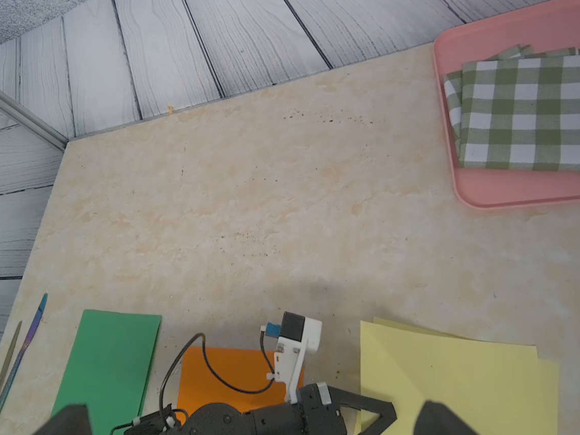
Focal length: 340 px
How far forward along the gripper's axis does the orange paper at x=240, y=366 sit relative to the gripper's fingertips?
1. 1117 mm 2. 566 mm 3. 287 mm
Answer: 3.
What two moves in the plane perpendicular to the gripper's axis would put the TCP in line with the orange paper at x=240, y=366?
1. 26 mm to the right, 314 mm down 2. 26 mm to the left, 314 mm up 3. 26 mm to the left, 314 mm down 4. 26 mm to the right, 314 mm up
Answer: 3.
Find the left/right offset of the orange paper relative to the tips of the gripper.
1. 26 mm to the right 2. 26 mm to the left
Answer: 2.
